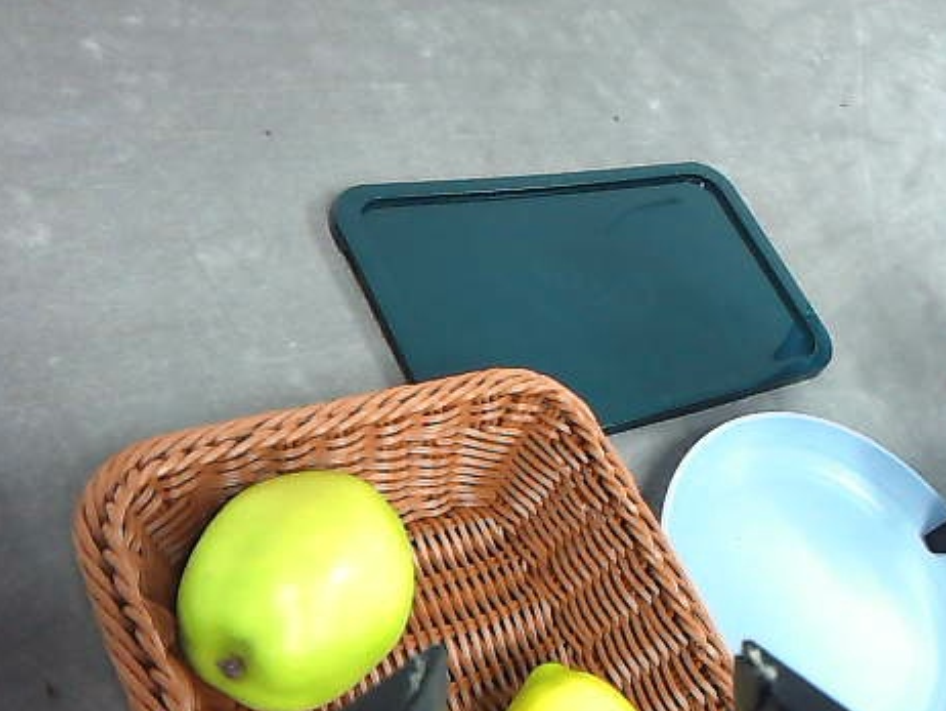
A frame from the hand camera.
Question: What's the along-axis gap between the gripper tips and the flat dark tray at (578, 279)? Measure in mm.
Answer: 409

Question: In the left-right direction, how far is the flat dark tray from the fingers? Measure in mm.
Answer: 8 left

